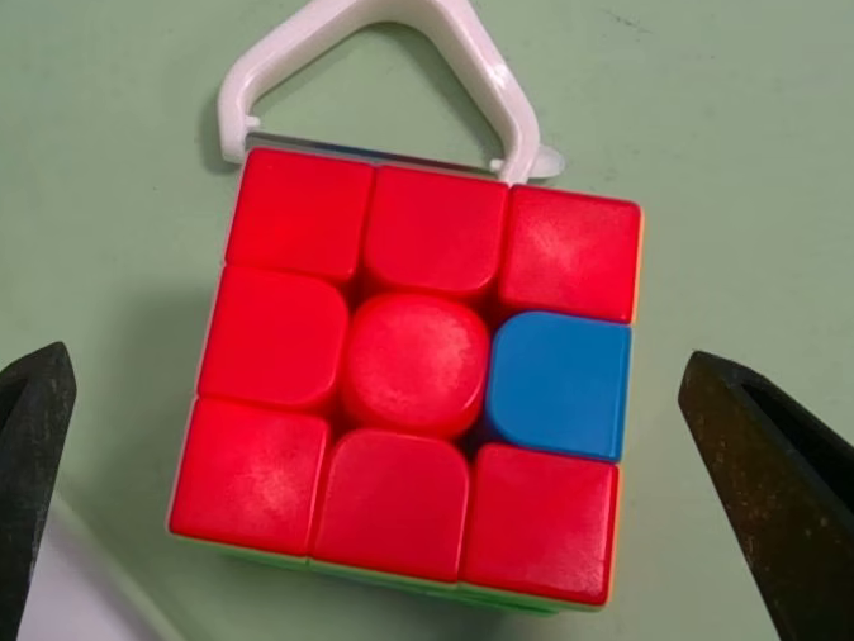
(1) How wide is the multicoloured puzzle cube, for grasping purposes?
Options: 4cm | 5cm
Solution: 5cm
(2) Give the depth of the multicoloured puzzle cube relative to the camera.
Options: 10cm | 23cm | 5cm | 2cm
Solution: 10cm
